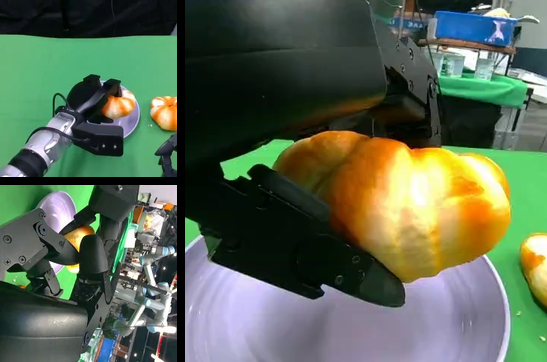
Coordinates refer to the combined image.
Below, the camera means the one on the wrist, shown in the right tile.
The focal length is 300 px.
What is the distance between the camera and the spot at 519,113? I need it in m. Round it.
0.83 m
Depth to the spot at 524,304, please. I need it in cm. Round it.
19 cm
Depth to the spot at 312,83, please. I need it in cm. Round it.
7 cm
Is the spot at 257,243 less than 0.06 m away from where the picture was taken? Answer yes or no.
No
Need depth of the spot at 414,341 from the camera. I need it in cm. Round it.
16 cm
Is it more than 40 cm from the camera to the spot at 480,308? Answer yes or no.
No
